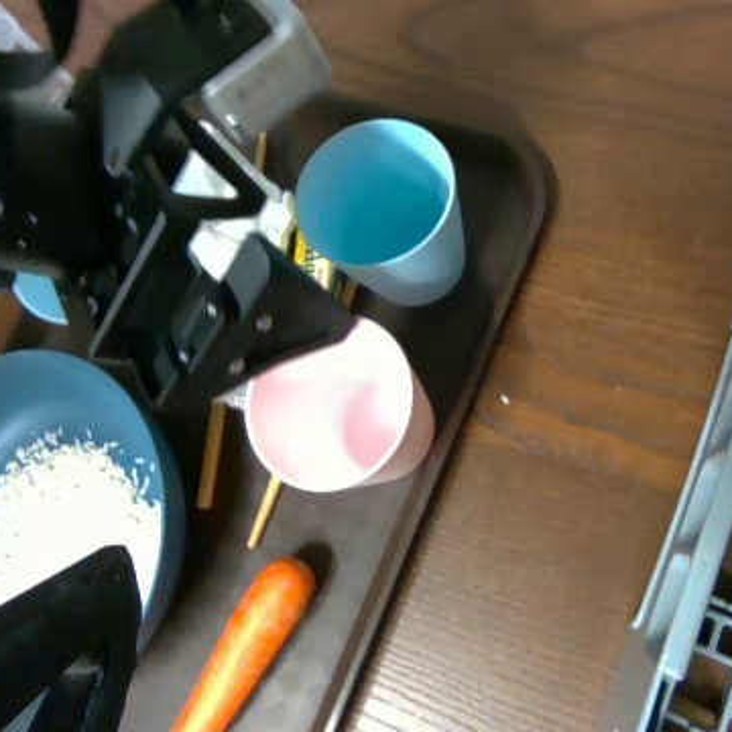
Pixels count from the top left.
Question: From fingertips to the small light-blue bowl near (29, 393), what's the distance?
Answer: 0.392m

Question: What's the approach distance from the fingertips to the brown tray near (346, 529)?
Answer: 0.213m

Question: Figure out whether the brown tray near (346, 529) lies left or right of the hand.
Answer: left

